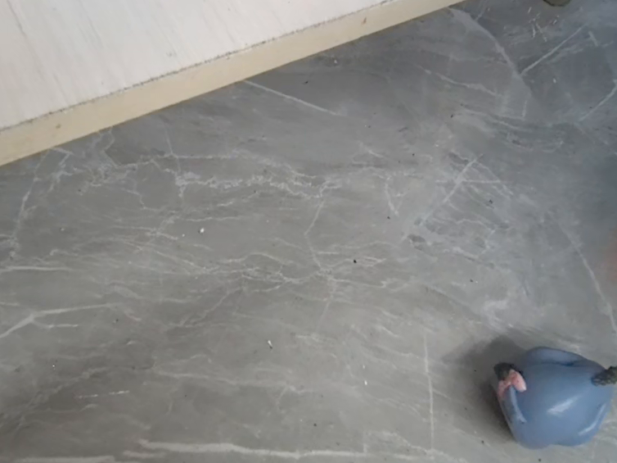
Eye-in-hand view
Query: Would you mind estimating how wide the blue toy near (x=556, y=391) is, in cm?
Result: 4.0 cm
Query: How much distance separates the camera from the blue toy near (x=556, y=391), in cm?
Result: 19.6 cm
